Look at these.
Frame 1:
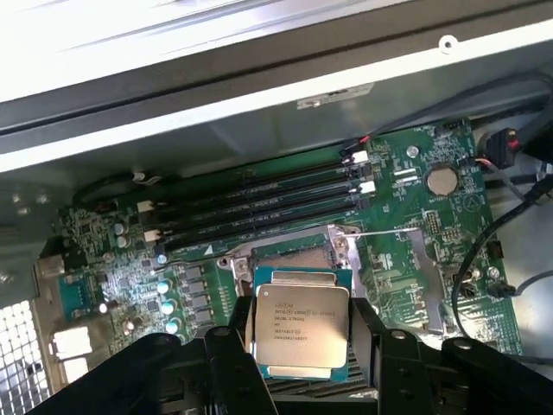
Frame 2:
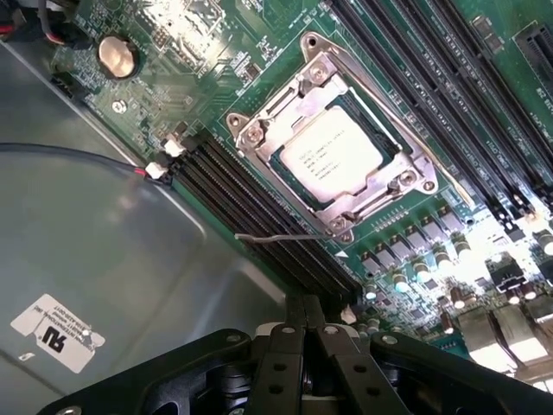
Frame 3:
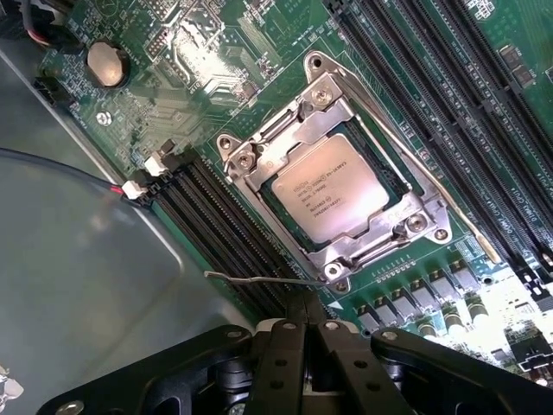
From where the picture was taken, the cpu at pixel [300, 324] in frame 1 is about 14.0 centimetres away.
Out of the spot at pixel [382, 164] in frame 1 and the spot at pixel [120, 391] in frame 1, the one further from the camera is the spot at pixel [382, 164] in frame 1.
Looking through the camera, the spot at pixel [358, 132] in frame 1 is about 22.2 centimetres away.
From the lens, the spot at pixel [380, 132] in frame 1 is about 22.4 centimetres away.
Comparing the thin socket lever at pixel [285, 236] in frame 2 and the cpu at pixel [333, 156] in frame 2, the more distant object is the thin socket lever.
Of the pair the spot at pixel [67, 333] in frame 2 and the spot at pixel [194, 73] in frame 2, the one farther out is the spot at pixel [194, 73] in frame 2.
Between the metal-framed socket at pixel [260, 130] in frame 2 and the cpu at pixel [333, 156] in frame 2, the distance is 4.1 centimetres.
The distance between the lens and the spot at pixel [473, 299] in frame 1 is 23.7 centimetres.
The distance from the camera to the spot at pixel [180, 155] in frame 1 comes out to 18.7 centimetres.
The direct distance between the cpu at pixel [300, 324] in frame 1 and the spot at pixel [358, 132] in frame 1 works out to 13.6 centimetres.
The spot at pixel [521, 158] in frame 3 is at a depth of 13.2 centimetres.
